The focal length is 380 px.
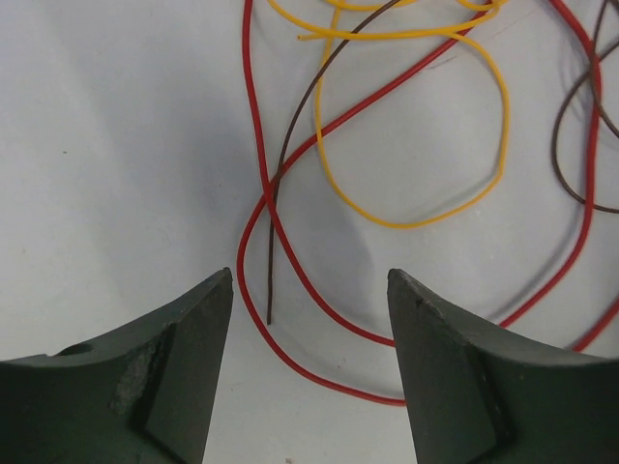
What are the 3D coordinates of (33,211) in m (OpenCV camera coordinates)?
(-0.138, -0.012, 0.184)

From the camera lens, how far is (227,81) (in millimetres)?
169

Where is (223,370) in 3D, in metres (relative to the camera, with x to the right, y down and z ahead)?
(-0.045, 0.068, 0.188)

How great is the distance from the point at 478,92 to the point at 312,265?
4.16 inches

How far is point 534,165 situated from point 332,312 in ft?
0.366

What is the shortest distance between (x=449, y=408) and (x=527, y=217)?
11.5cm

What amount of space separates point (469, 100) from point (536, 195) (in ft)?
0.170

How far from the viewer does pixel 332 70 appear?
0.165 meters

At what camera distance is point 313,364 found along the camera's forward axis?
0.185m

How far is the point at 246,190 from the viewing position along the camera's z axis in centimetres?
17.5

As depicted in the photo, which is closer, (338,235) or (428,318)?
(428,318)

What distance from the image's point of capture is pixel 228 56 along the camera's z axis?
0.550 ft

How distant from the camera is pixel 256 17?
6.48 inches

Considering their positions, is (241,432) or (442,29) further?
(241,432)

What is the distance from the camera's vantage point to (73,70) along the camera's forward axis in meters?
0.173

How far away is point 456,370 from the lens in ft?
0.264

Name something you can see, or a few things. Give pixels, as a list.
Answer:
- dark wire [270,290]
- red cable [259,145]

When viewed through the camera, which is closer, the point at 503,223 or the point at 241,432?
the point at 503,223
